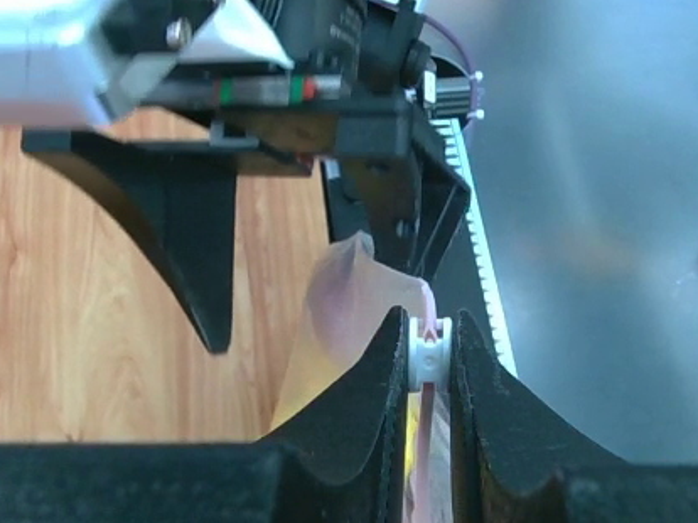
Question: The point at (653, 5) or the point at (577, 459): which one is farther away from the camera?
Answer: the point at (653, 5)

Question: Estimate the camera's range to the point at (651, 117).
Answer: 62.9 cm

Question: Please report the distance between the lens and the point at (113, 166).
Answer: 23.1 cm

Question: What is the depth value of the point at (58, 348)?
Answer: 53.7 cm

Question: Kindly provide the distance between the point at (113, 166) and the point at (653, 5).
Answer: 65.3 cm

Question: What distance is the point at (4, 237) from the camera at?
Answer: 56.3 cm

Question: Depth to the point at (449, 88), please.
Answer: 61.6 cm

